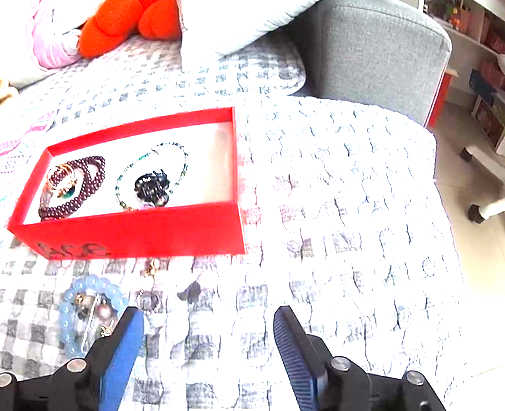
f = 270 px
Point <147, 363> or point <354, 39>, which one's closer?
point <147, 363>
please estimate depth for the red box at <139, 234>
~15.9 cm
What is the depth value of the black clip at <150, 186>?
~16.2 cm
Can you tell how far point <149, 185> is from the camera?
~16.3 cm
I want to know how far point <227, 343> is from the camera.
~14.5 cm
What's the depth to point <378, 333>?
~14.5 cm
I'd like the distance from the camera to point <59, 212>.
~16.3 cm
